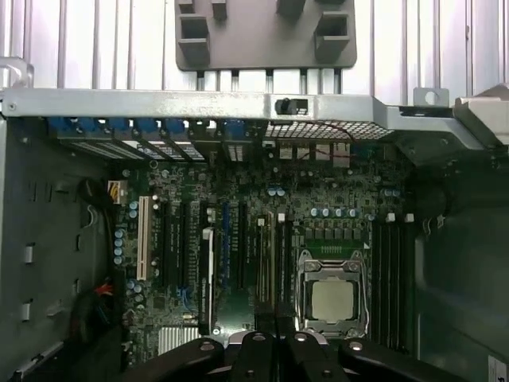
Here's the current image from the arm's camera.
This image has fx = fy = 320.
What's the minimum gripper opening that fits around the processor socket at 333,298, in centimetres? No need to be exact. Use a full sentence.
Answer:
From the image, the width of the processor socket at 333,298 is estimated at 7 centimetres.
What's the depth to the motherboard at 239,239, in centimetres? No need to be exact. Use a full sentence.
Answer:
The range from the camera to the motherboard at 239,239 is 33 centimetres.
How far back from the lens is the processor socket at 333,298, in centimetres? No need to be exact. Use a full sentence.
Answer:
The processor socket at 333,298 lies at roughly 33 centimetres from the camera.
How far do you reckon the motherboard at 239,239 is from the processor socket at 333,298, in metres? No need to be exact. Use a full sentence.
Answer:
Between the motherboard at 239,239 and the processor socket at 333,298, the distance is 0.12 metres.
